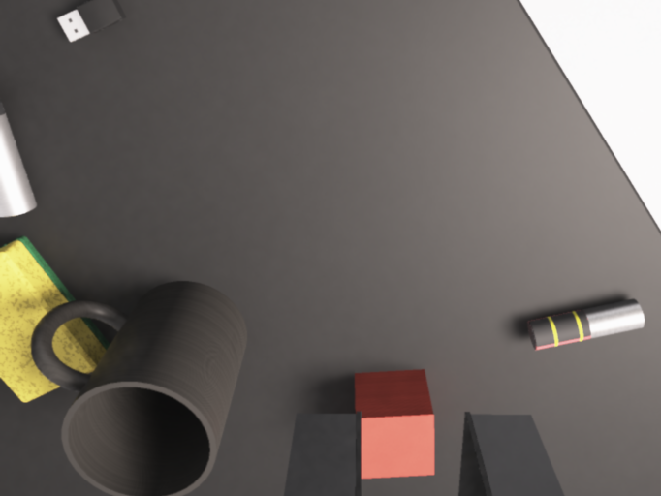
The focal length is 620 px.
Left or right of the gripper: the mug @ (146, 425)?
Left, judging by the image.

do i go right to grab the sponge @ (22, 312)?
no

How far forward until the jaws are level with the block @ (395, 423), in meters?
About 0.202 m along the axis.

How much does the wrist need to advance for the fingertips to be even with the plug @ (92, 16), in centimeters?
22.9 cm or so.

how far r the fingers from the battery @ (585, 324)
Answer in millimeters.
Estimated at 281 mm.

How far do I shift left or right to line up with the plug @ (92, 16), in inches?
I'd say 5.7 in to the left.

